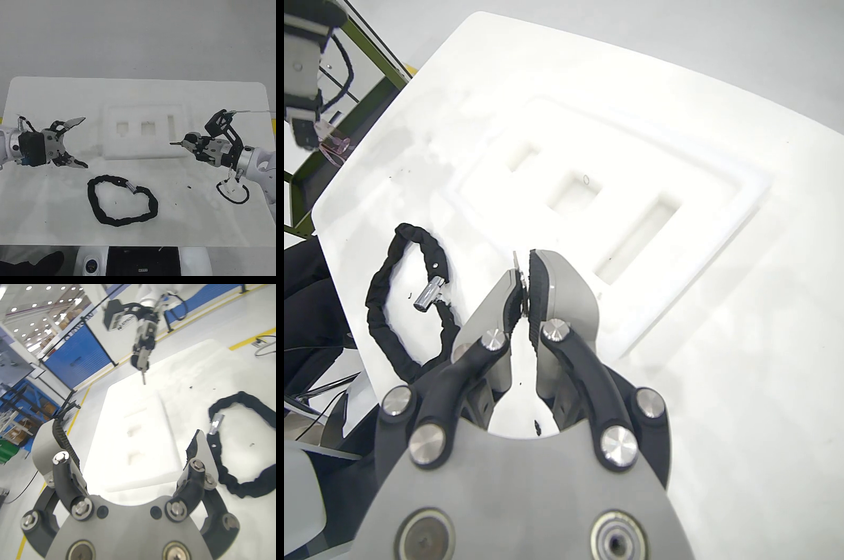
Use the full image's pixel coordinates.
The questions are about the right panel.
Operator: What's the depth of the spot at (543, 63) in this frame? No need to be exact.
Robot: Approximately 0.38m.
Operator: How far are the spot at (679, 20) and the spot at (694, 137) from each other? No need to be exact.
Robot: I get 1.32m.
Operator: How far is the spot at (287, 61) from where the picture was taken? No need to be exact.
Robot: 0.19m.
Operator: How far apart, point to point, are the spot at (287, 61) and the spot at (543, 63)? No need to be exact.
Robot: 0.33m
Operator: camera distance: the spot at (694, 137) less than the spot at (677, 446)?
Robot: No.
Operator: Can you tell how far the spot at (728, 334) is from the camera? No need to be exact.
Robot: I'd estimate 0.23m.
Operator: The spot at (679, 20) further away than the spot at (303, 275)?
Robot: Yes.
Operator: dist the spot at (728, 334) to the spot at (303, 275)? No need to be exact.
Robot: 0.92m or so.
